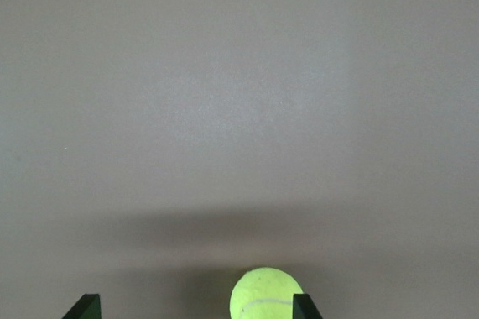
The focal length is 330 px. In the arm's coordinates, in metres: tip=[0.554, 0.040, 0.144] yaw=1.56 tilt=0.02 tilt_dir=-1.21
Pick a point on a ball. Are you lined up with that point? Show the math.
Ball: at (262, 294)
Where the gripper would land: (210, 228)
Offset right in the picture ≈ 0.043 m
Offset up in the picture ≈ -0.043 m
Picture right, in the arm's axes = (cos(yaw), sin(yaw)) = (cos(1.56), sin(1.56)) = (0.011, 1.000)
Picture up, in the arm's axes = (-sin(yaw), cos(yaw)) = (-1.000, 0.011)
Move = offset right * picture right + offset up * picture up = 0.043 * (0.011, 1.000) + (-0.043) * (-1.000, 0.011) = (0.043, 0.043) m
New position = tip + move = (0.554, 0.040) + (0.043, 0.043) = (0.597, 0.083) m
Length of the move = sqrt(0.043^2 + 0.043^2) = 0.061 m
Lined up (within 0.02 m)? 0.061 >= 0.02, so no
